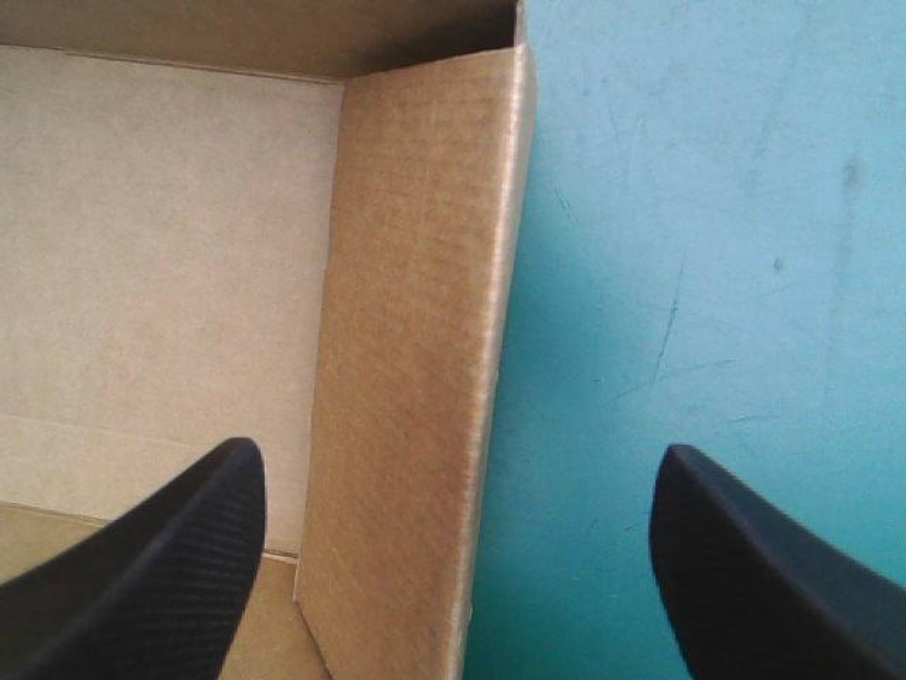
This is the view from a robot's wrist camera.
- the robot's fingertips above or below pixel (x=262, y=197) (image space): below
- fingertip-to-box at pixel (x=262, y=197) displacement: 71 millimeters to the left / 20 millimeters up / 151 millimeters forward
